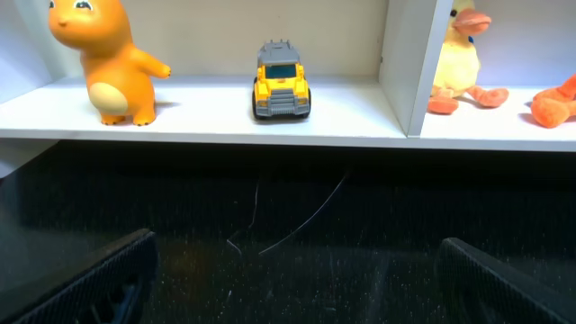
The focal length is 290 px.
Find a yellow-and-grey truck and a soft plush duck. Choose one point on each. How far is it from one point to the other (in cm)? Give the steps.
Yellow-and-grey truck: pixel (281, 81), depth ≈ 30.1 cm
Soft plush duck: pixel (459, 54), depth ≈ 32.3 cm
Offset in the image plane ≈ 20.2 cm
Depth offset = 32.3 − 30.1 = 2.2 cm
Total distance = √(offset in the image plane² + depth offset²) = √(20.2² + 2.2²) = 20.3 cm
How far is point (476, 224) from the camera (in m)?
0.30
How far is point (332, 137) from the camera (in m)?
0.29
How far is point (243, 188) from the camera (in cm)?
37.2
